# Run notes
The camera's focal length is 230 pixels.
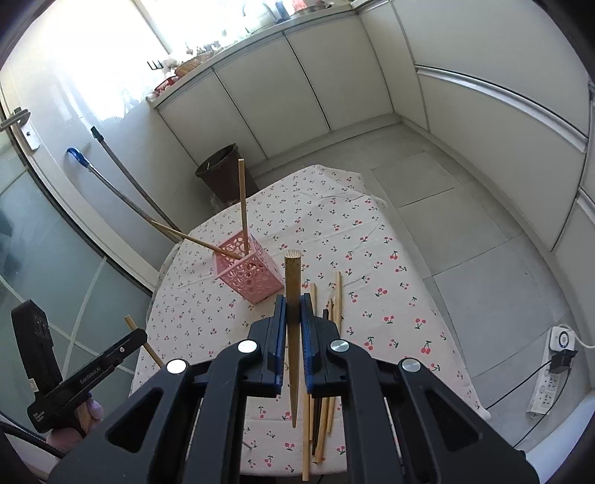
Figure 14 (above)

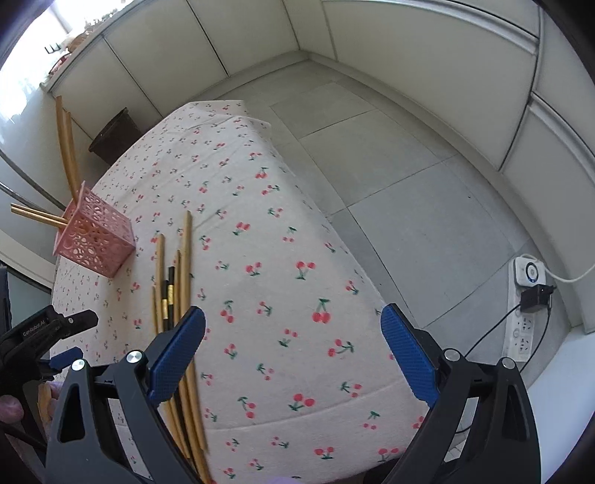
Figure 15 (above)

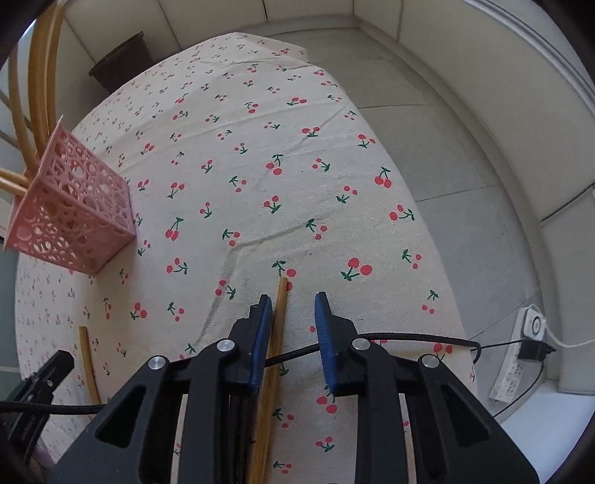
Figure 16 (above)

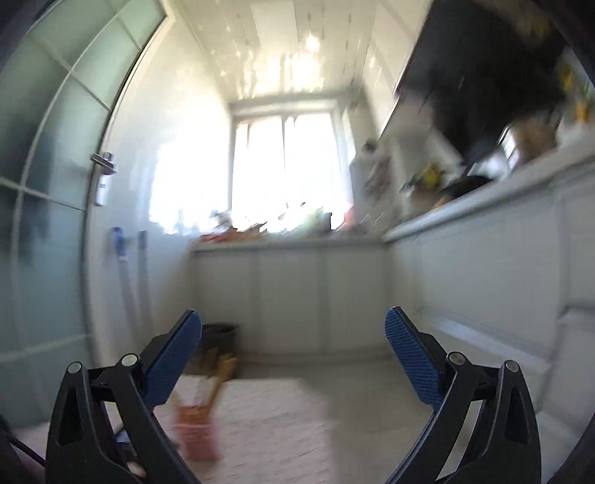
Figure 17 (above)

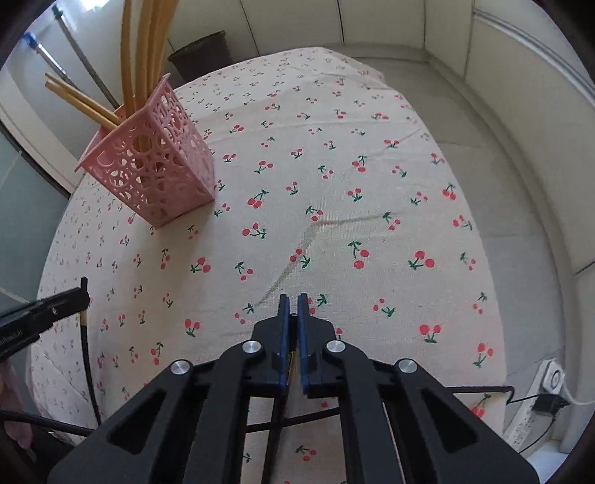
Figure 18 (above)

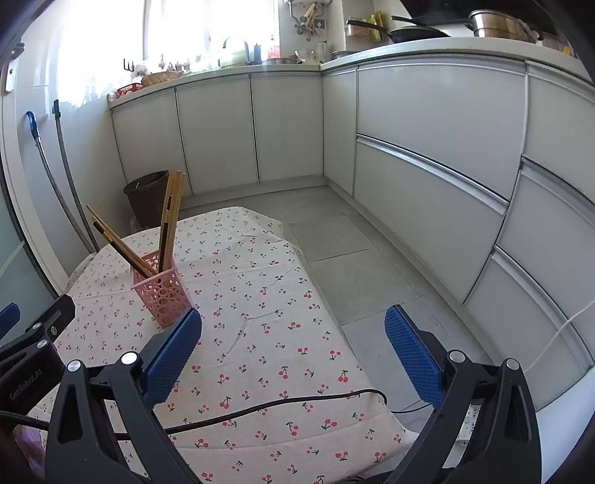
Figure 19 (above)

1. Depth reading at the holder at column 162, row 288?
Approximately 0.287m.
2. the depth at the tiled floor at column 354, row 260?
Approximately 0.838m.
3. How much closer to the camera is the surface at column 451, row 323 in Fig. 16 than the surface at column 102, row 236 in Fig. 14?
0.358m.
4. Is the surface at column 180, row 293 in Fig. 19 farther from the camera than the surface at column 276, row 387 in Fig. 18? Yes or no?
Yes.
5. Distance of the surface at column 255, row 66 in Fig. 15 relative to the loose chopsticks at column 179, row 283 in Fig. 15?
Approximately 1.189m.
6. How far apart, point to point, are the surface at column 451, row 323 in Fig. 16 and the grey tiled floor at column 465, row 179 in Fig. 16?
Approximately 0.479m.
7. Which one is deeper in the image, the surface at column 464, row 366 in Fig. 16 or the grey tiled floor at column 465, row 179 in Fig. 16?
The grey tiled floor at column 465, row 179 in Fig. 16.
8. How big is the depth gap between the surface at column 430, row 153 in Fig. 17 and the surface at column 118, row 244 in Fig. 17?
Approximately 0.784m.
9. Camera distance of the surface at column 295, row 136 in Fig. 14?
Approximately 1.180m.
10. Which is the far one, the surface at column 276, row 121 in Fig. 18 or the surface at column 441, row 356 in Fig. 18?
The surface at column 276, row 121 in Fig. 18.
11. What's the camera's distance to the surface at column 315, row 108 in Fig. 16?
Approximately 0.168m.
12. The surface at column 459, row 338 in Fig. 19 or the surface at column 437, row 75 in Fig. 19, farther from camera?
The surface at column 459, row 338 in Fig. 19.
